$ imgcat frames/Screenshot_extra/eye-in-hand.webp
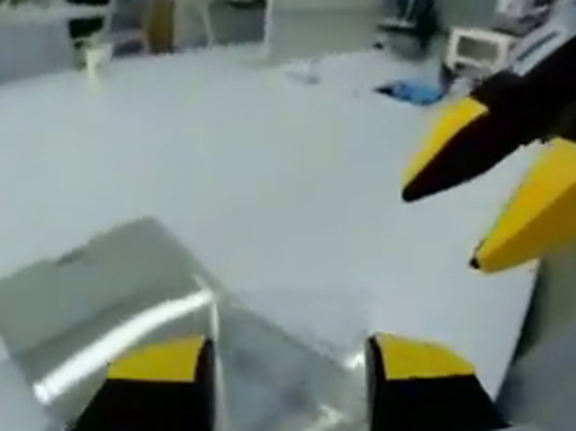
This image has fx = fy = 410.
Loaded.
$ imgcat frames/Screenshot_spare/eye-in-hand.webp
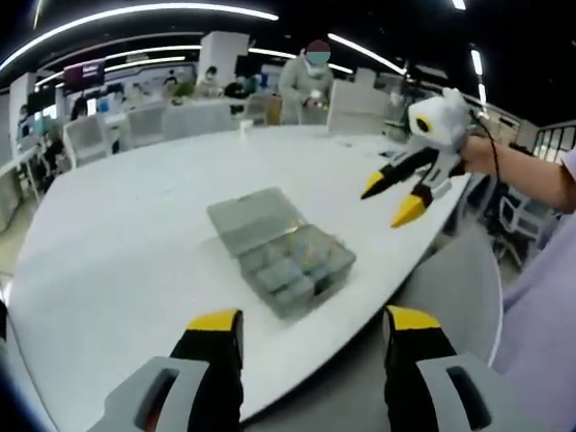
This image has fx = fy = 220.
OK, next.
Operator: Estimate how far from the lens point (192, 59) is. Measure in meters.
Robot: 4.447
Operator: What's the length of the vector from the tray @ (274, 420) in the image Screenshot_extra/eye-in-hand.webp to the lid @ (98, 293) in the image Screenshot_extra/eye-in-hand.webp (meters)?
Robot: 0.156
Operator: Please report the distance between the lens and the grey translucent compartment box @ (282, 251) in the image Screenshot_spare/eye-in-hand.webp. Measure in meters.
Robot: 0.358
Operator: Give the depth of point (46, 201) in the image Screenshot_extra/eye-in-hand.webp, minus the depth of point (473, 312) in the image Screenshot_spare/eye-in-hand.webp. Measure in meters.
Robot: 0.306
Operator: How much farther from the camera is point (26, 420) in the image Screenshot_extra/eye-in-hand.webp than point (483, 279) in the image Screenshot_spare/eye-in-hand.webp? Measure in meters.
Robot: 0.041
